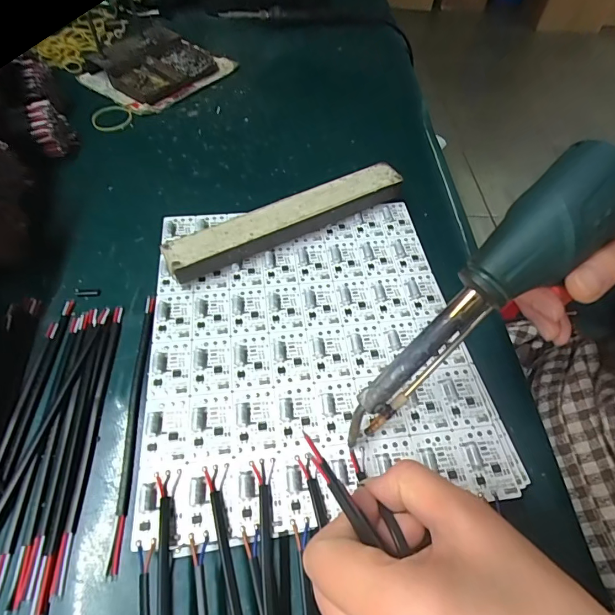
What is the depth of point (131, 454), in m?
0.259
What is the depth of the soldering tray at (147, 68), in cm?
49.8
